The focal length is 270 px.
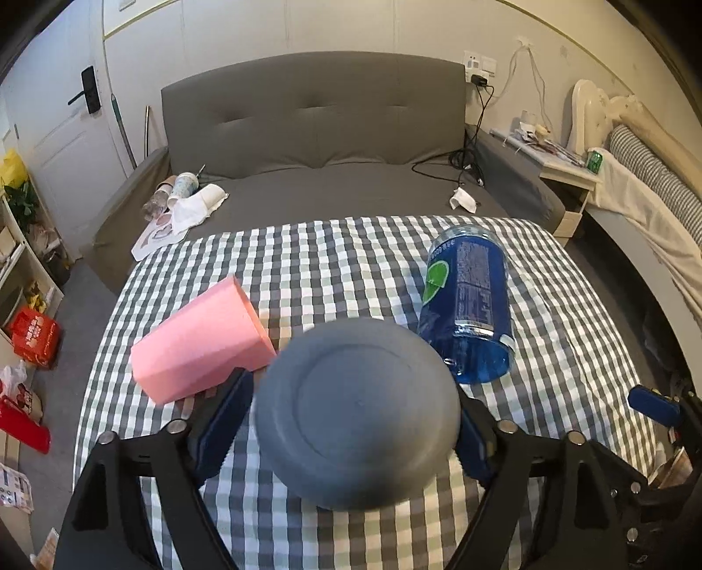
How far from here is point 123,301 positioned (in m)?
0.24

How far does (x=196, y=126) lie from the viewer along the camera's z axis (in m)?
0.73

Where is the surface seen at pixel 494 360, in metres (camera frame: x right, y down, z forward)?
(0.100, 0.039, 0.152)

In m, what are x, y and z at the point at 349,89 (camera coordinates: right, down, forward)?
(0.033, -0.725, 0.718)

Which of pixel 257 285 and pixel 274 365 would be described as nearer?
pixel 274 365

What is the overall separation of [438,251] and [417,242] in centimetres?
8.5

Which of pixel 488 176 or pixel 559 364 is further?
pixel 488 176

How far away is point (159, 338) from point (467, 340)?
0.19 meters

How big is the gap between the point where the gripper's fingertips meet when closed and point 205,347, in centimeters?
8.2

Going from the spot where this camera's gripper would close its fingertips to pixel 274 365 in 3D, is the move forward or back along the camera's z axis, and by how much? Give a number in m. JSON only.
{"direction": "back", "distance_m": 0.044}

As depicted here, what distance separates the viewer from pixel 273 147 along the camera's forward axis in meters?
0.83

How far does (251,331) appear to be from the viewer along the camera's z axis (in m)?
0.15

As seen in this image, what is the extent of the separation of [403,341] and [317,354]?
2.9cm

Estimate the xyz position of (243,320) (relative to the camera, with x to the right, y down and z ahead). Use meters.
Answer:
(-0.056, 0.011, 0.149)

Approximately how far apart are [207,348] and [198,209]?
68.9cm

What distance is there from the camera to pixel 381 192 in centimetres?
75.5

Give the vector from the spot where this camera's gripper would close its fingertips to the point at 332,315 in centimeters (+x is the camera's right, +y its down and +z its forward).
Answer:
(-0.6, -2.3, 9.0)

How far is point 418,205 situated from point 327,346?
720 mm

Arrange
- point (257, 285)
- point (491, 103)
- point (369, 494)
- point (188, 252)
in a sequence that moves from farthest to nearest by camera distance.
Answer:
1. point (491, 103)
2. point (188, 252)
3. point (257, 285)
4. point (369, 494)

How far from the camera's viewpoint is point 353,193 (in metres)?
0.75

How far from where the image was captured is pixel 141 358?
141 millimetres

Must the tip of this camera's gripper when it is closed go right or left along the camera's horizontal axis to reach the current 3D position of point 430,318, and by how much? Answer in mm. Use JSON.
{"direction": "right", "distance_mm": 55}

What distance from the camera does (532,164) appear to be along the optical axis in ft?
2.46

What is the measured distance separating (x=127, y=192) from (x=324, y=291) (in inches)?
32.95

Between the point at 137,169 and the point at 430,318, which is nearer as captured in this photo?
the point at 430,318

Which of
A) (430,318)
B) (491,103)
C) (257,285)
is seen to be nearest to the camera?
(430,318)

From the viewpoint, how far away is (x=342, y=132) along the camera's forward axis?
821 mm
